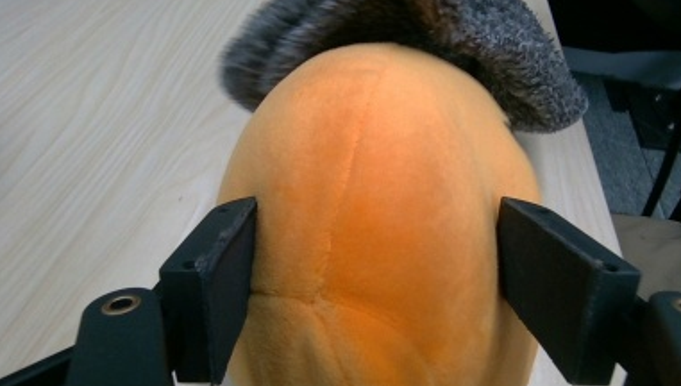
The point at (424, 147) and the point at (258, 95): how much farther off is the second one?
~2.9 inches.

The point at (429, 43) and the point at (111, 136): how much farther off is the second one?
~5.0 inches.

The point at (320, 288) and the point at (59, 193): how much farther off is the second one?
~6.0 inches.

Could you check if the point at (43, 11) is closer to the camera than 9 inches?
No.

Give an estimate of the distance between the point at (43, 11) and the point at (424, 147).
~18.7 inches.

